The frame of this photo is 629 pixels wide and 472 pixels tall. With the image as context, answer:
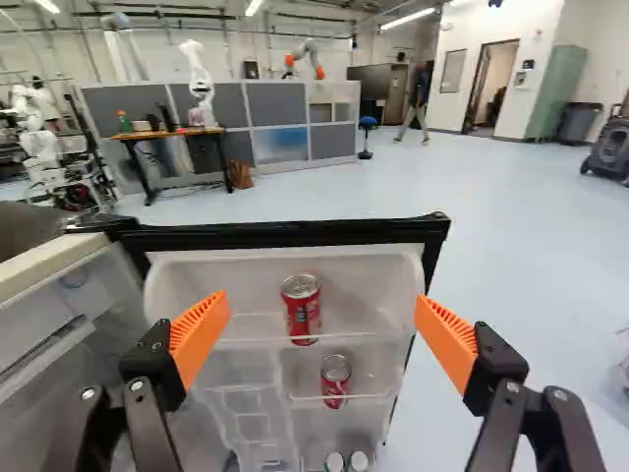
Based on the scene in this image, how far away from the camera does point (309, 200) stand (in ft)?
8.770

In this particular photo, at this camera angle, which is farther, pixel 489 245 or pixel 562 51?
pixel 562 51

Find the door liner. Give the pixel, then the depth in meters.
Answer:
(246, 295), 0.362 meters

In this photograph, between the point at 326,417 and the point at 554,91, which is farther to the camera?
the point at 554,91

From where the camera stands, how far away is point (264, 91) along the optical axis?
3070 millimetres

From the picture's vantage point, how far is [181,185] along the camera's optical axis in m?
3.110

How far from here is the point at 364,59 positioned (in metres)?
7.482

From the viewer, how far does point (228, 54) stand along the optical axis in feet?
20.822

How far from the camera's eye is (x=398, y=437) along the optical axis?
30.88 inches

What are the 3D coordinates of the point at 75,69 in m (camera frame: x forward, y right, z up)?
(5.057, -5.691, 4.038)

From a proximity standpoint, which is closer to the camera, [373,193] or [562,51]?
[373,193]

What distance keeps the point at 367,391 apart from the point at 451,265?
1406 mm

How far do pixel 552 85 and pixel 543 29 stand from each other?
3.506ft

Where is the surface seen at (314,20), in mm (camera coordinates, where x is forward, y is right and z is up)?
(6618, -273, 6488)

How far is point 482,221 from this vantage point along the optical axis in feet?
6.981

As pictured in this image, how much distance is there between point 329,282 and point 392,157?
4.541 metres

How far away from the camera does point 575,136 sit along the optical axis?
16.207 ft

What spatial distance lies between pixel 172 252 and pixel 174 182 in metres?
3.334
